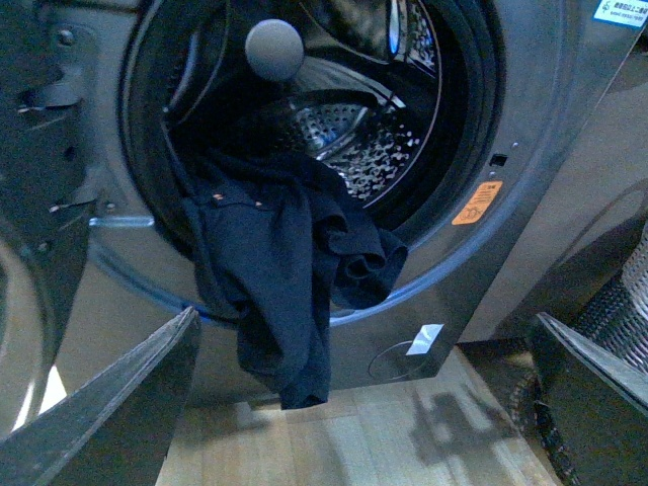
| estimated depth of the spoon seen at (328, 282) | not in the image |
| the wooden floor seen at (355, 435) → the point at (178, 212) length | 49 cm |
| clothes pixel | (279, 262) |
